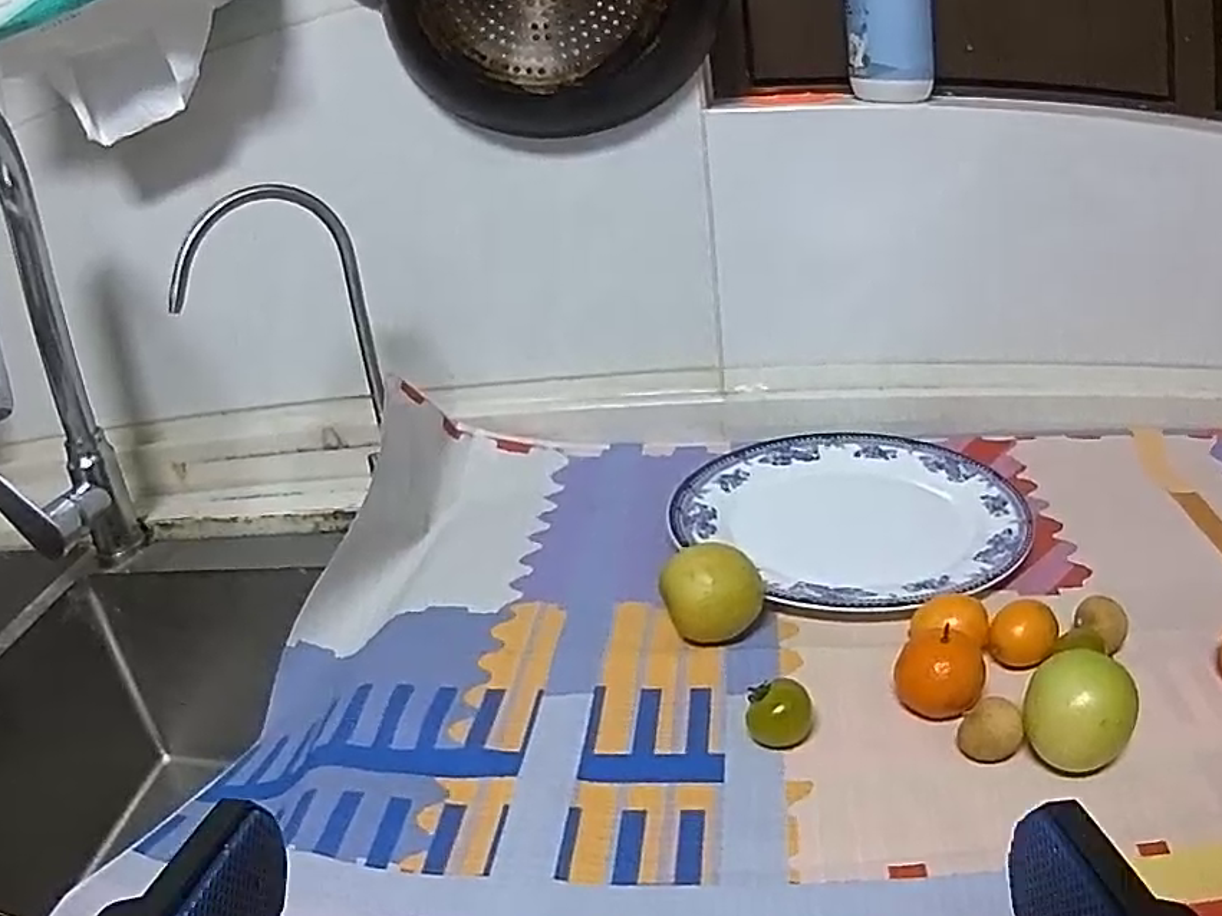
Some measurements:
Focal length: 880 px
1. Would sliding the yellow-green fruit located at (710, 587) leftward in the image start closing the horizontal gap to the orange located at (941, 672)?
no
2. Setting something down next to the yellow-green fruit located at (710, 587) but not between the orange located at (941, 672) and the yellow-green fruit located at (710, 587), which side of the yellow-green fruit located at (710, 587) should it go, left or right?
left
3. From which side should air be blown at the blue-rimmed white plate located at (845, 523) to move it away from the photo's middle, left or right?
left
